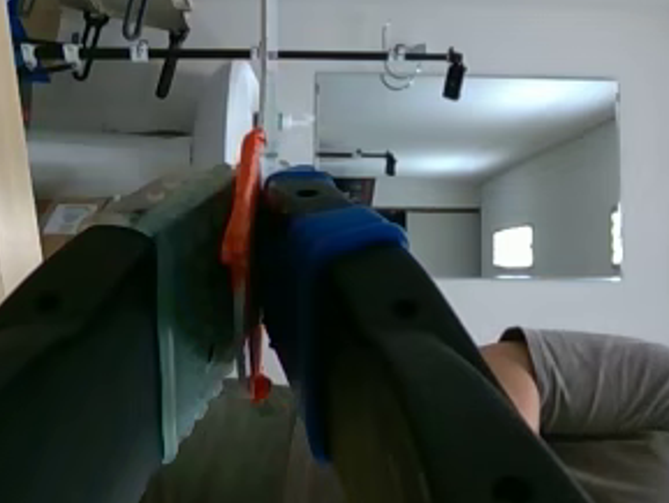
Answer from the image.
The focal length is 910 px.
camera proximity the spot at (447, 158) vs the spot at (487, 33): spot at (487, 33)
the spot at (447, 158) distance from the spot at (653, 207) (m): 0.75
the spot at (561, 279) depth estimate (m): 2.51
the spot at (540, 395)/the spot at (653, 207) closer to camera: spot at (540, 395)
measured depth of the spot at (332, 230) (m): 0.10
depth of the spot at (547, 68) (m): 2.48
